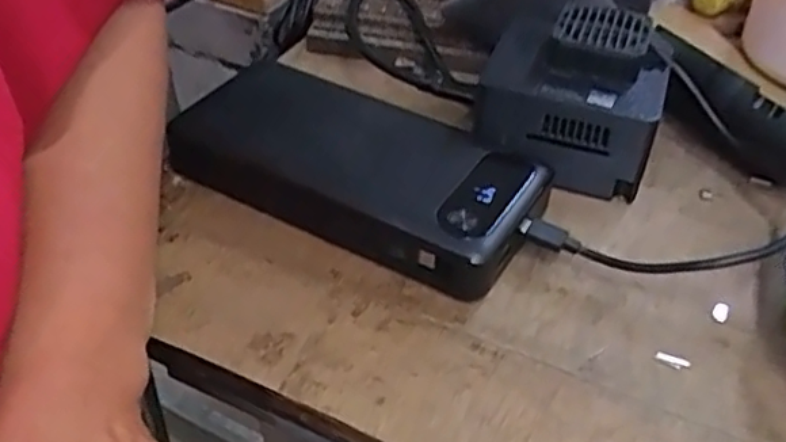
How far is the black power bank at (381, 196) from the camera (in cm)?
33.3
